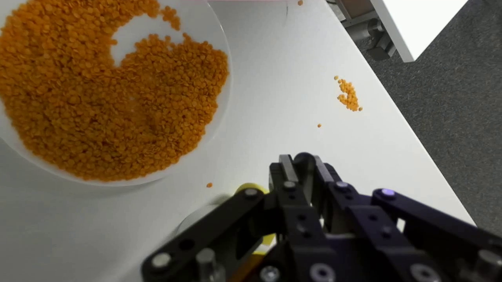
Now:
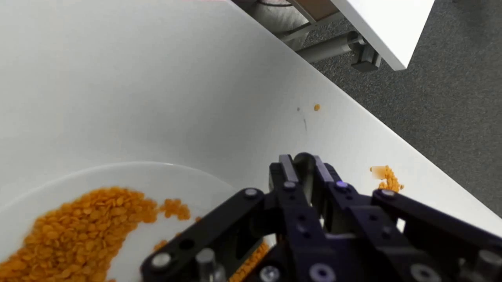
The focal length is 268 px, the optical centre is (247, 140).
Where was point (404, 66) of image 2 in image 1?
[414, 59]
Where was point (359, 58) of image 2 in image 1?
[375, 44]
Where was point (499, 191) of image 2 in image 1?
out of view
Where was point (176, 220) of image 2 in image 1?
[169, 25]
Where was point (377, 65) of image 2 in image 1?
[390, 54]
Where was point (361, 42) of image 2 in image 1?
[380, 28]
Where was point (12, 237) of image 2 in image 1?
out of view
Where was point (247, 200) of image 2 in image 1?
on the gripper
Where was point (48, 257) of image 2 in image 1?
out of view
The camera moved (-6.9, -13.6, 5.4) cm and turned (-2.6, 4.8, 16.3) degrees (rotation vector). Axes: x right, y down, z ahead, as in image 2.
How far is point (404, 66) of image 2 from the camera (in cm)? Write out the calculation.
In image 1: (414, 59)
Lens distortion: small
With the camera's turn undone = (414, 59) rotated by (2.6, -4.8, -16.3) degrees = (357, 10)
Shift in y = 10 − 66 = -56 px
Pixels from centre = 10 − 140 = -130 px
Depth = (focal length × move down − pixels from centre × move ahead) / shift = (268 × (-13.6) − (-130) × 5.4) / (-56) = (-3644.8 − (-702)) / (-56) = -2942.8 / (-56) = 52.6 cm
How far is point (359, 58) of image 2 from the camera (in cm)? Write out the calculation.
In image 1: (375, 44)
Lens distortion: small
With the camera's turn undone = (375, 44) rotated by (2.6, -4.8, -16.3) degrees = (318, 5)
Shift in y = 5 − 58 = -53 px
Pixels from centre = 5 − 140 = -135 px
Depth = (focal length × move down − pixels from centre × move ahead) / shift = (268 × (-13.6) − (-135) × 5.4) / (-53) = (-3644.8 − (-729)) / (-53) = -2915.8 / (-53) = 55.0 cm
